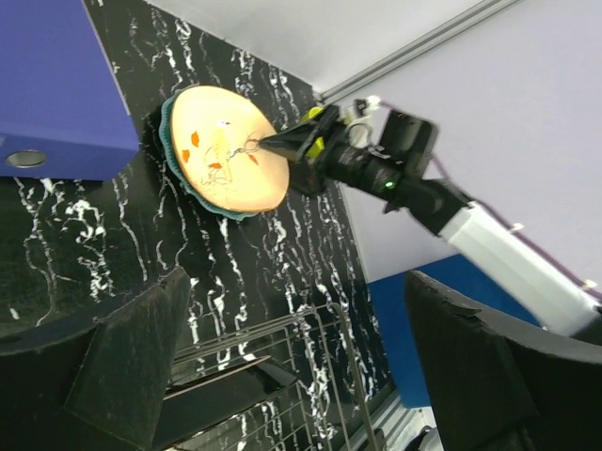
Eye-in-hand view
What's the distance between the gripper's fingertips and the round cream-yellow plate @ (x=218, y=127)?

about 17.5 in

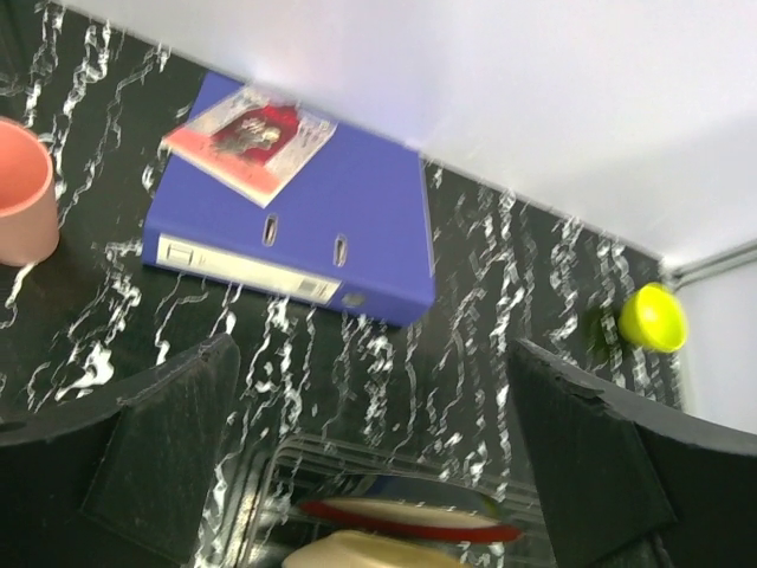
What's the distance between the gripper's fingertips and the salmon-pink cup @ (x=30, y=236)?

about 15.2 in

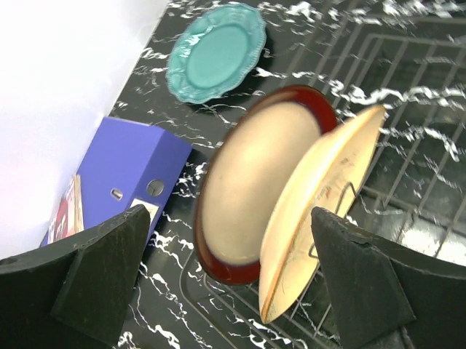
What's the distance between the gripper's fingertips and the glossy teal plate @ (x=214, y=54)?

about 17.5 in

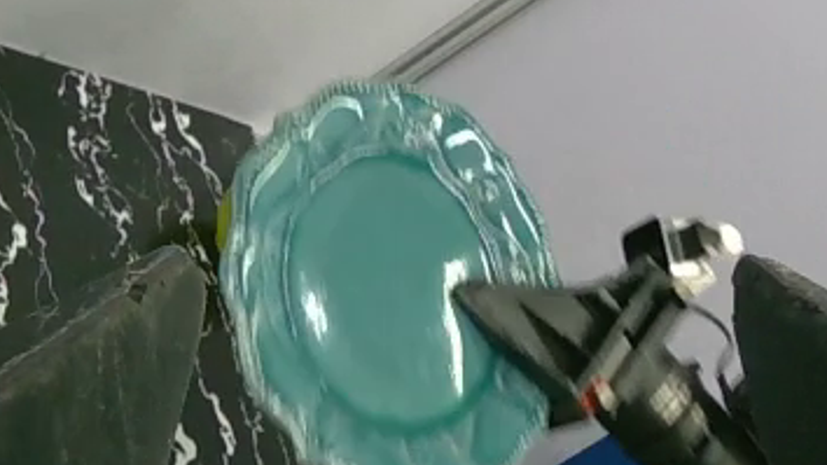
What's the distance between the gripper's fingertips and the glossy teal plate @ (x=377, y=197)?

about 12.5 in

